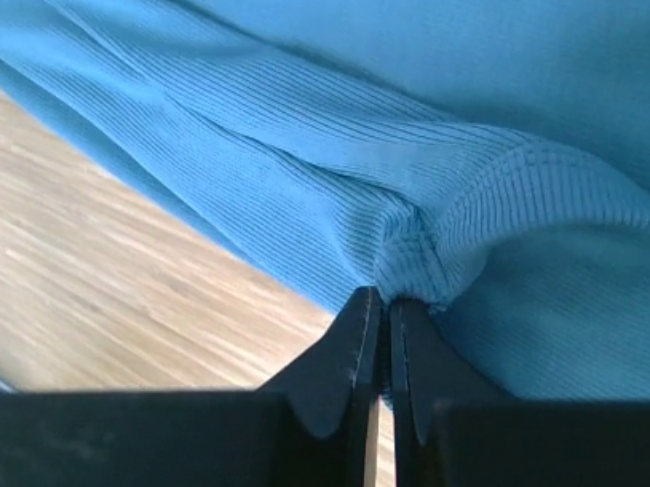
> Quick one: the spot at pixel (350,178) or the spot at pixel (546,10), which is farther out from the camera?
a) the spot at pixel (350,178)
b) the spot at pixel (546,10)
a
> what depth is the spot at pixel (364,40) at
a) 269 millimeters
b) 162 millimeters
b
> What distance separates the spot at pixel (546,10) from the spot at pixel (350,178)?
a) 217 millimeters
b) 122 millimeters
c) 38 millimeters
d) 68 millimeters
d
